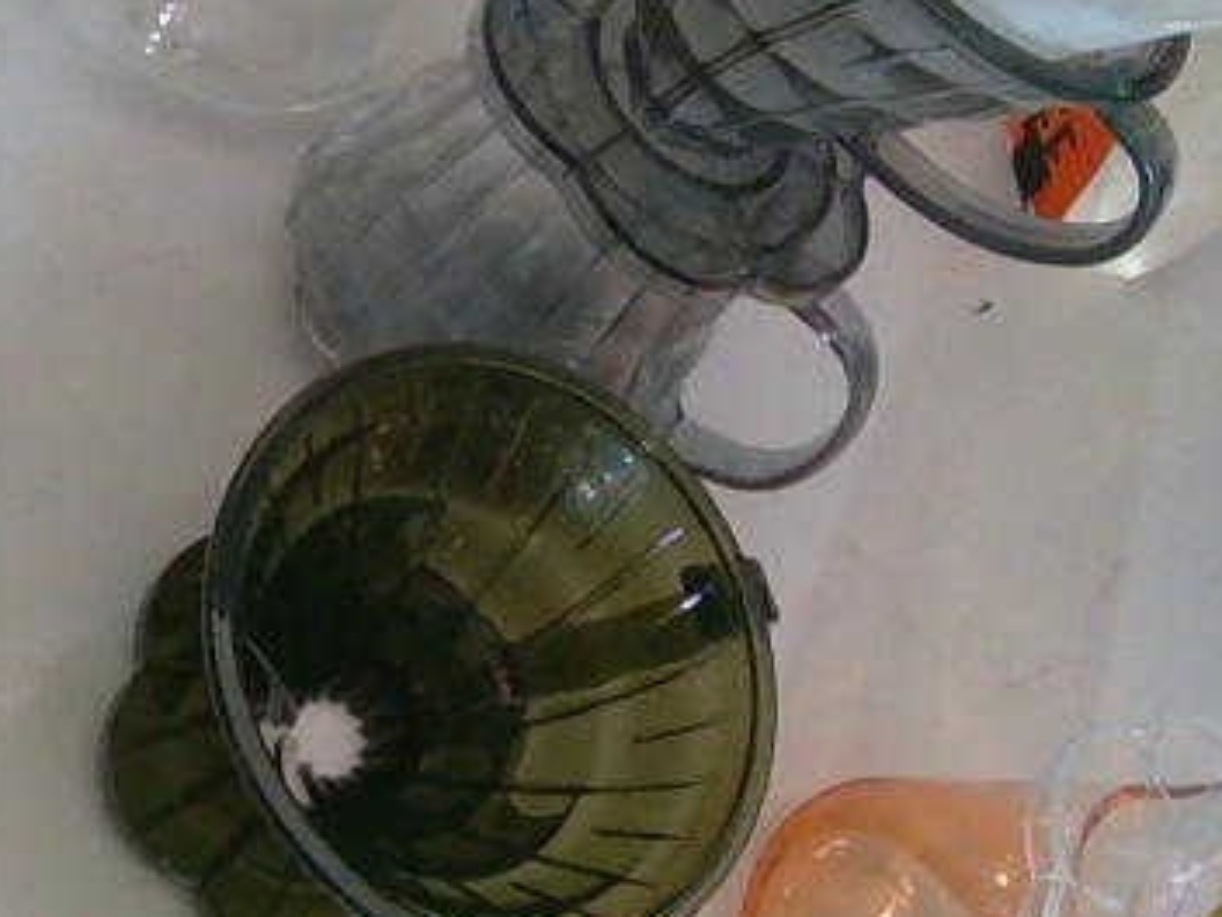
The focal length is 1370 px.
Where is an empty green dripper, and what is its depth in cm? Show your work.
Pixel: (480, 658)
Edges: (140, 661), (768, 661)
Apparent size = 768 − 140 = 628 px
True size ≈ 11.8 cm
Distance = focal length × true size ÷ apparent size = 1370 × 11.8 ÷ 628 = 25.7 cm
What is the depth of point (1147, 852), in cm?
25.7
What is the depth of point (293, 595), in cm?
26.3
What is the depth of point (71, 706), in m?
0.26
